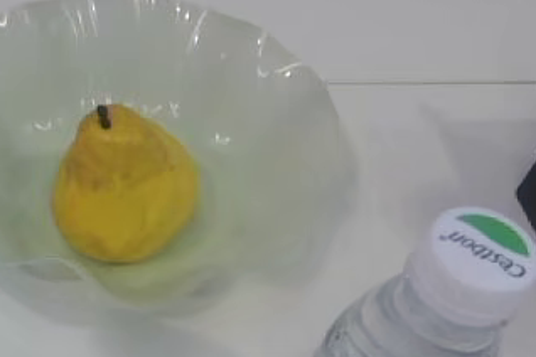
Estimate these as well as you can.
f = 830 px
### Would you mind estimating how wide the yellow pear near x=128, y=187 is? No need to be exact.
That'd be about 66mm.

